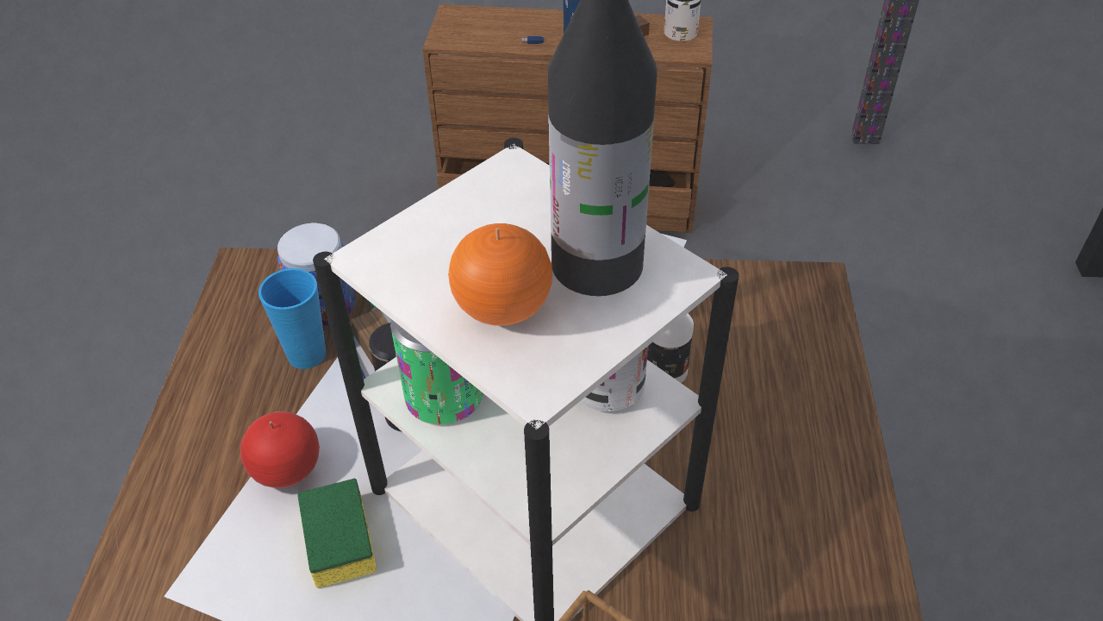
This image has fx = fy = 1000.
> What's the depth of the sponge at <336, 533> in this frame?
100.4cm
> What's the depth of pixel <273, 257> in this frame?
134.1cm
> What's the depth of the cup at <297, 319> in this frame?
113.3cm
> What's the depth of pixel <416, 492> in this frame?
106.9cm
